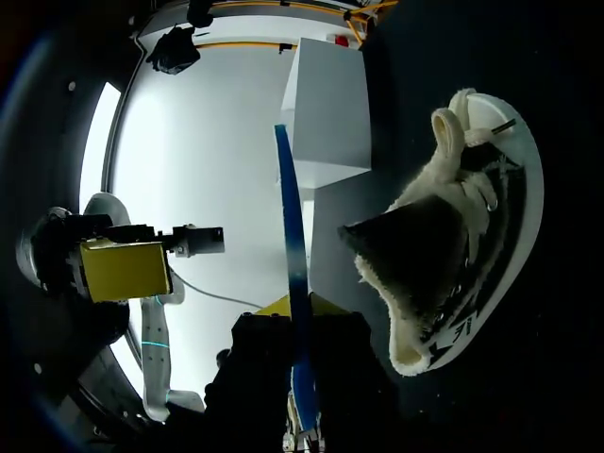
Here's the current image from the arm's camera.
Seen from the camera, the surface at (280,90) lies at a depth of 1345 mm.
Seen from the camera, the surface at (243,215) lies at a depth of 1496 mm.
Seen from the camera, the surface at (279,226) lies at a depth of 1567 mm.
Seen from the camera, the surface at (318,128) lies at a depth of 298 mm.
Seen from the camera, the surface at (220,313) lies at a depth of 1519 mm.
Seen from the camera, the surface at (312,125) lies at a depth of 296 mm.
